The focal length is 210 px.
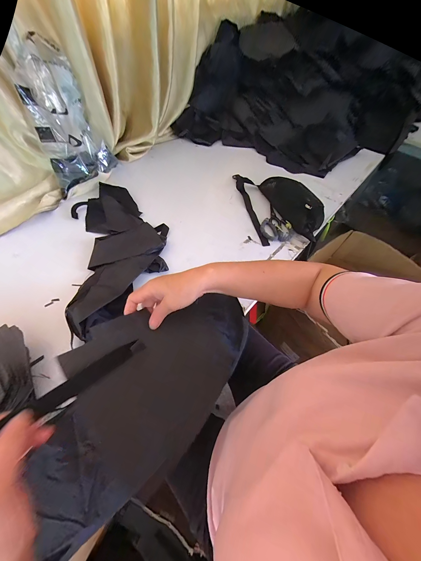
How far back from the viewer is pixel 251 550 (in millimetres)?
177

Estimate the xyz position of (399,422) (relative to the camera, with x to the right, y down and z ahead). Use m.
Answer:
(0.125, 0.094, 0.138)

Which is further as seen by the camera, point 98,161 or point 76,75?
point 98,161

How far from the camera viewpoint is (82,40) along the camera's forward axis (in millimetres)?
565

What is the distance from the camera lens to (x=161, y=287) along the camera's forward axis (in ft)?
1.052

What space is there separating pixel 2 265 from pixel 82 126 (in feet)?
1.700

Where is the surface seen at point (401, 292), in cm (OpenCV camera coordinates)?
(20.9, 1.3, 22.8)

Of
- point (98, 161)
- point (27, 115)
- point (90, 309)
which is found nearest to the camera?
point (90, 309)

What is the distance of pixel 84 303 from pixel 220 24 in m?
1.244

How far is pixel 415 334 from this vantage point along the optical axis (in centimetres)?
18.7

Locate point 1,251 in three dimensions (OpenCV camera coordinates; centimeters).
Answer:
(-60.6, -8.4, 60.5)

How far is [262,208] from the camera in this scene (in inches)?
28.99

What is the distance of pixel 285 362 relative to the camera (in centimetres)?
53.2

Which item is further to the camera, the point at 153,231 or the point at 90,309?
the point at 153,231

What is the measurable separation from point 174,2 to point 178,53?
4.48 inches

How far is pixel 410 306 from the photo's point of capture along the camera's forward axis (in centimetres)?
20.7

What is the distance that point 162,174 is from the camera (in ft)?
3.007

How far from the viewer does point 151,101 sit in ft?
2.467

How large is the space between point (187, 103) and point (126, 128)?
0.350 m

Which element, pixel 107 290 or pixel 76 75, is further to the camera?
pixel 76 75

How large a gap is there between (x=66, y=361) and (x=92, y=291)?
0.280 meters

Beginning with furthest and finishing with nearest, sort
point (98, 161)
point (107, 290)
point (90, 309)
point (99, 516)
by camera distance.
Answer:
1. point (98, 161)
2. point (107, 290)
3. point (90, 309)
4. point (99, 516)

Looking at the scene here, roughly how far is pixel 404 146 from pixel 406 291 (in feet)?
4.266
